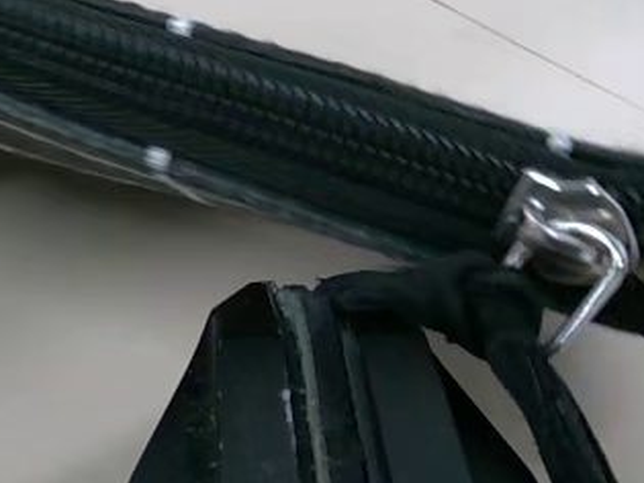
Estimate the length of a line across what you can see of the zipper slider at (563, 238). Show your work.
Physical span ~ 1.5 cm
Endpoints: (531, 169), (598, 310)
Apparent span = sqrt((598 - 531)**2 + (310 - 169)**2) = 156 px
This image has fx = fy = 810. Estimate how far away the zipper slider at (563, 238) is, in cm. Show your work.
Depth = focal length * physical span / apparent span = 810 * 1.5 / 156 = 7.8 cm
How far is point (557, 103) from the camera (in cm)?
21.3
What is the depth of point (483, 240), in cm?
8.3
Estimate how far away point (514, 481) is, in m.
0.06
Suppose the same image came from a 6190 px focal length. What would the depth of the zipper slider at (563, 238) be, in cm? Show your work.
Depth = focal length * physical span / apparent span = 6190 * 1.5 / 156 = 59.5 cm
